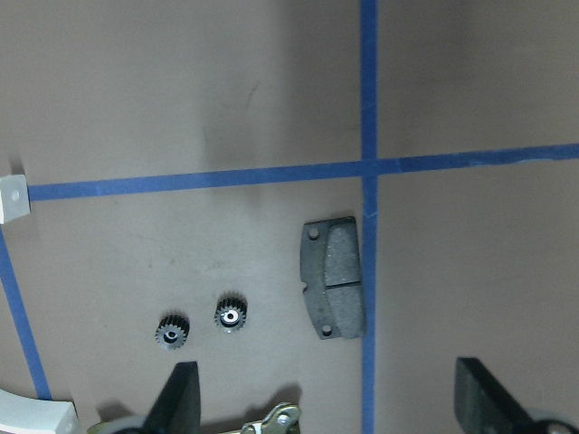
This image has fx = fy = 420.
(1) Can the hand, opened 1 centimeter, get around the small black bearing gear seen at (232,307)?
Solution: no
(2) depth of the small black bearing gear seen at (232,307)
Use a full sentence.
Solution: Along the camera's viewing axis, the small black bearing gear seen at (232,307) is 0.285 meters out.
